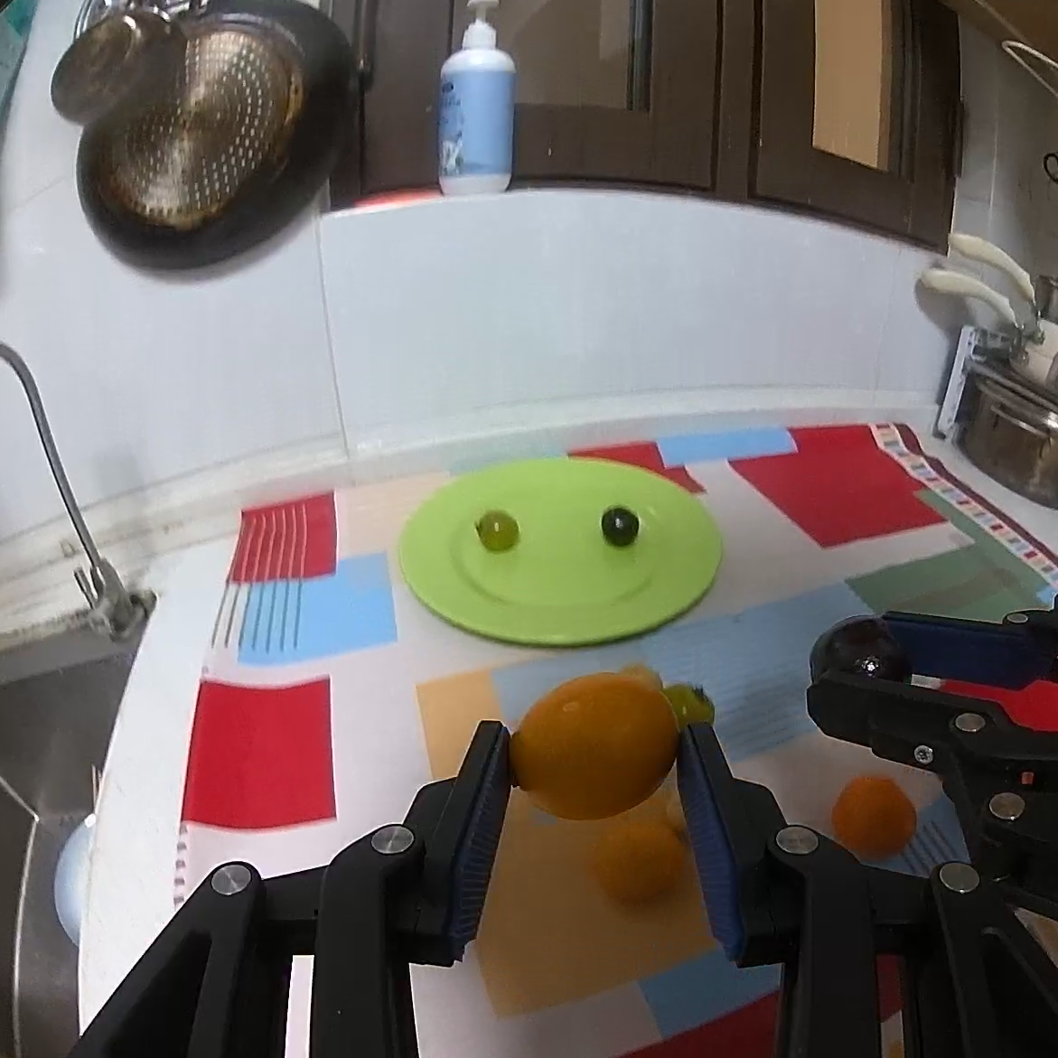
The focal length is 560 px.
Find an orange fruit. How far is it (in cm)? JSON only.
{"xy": [596, 746], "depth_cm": 11.0}
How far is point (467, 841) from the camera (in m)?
0.081
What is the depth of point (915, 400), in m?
0.604
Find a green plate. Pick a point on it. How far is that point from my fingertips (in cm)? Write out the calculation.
Where the fingertips would meet: at (592, 739), depth: about 13.1 cm
Green plate: at (655, 597), depth: about 33.2 cm
Forward = object depth - fingertip depth = 33.2 - 13.1 = 20.1 cm
Right of the fingertips: about 3.8 cm
Down from the fingertips: about -3.3 cm
Total distance = sqrt(forward^2 + right^2 + down^2) = sqrt(20.1^2 + 3.8^2 + (-3.3)^2) = 20.7 cm
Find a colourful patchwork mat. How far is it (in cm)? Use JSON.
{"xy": [827, 507], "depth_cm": 45.3}
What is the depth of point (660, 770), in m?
0.115
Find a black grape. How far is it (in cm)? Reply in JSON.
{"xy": [621, 527], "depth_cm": 37.8}
